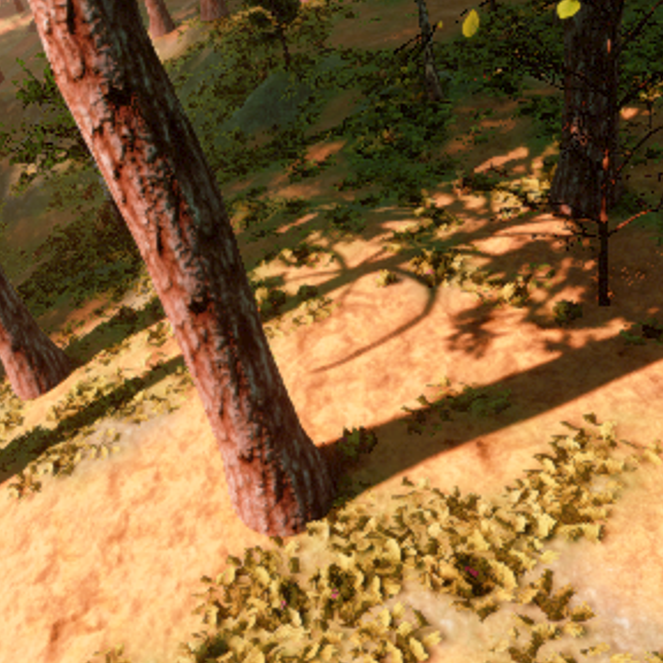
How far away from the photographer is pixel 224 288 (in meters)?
8.43

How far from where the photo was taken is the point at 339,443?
11.4 metres

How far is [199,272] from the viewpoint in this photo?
8.16 meters

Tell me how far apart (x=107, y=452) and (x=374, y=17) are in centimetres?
2218

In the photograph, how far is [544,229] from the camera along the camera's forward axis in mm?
15654

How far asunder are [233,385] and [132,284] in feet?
30.4

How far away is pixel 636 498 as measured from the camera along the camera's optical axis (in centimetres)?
992

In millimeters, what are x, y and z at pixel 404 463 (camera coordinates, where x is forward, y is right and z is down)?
(11184, 961, 1962)

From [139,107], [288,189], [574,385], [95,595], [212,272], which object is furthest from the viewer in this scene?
[288,189]

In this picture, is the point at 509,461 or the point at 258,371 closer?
the point at 258,371

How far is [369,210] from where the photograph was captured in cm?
1725

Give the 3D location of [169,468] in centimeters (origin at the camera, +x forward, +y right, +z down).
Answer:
(1206, -277, 232)

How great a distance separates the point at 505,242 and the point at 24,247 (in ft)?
66.0

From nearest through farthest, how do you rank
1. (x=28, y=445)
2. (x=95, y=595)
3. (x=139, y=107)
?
(x=139, y=107)
(x=95, y=595)
(x=28, y=445)

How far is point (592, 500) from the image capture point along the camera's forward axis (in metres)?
9.91

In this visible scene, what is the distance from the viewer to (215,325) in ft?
28.2

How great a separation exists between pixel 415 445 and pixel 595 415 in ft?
8.02

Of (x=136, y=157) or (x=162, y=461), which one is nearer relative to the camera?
(x=136, y=157)

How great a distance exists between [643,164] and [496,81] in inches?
214

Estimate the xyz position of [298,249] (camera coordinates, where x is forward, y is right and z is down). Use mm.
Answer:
(16357, -851, -1757)

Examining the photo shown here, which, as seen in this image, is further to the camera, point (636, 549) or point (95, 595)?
point (95, 595)

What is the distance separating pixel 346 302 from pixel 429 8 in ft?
59.9

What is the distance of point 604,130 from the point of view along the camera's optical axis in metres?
15.1
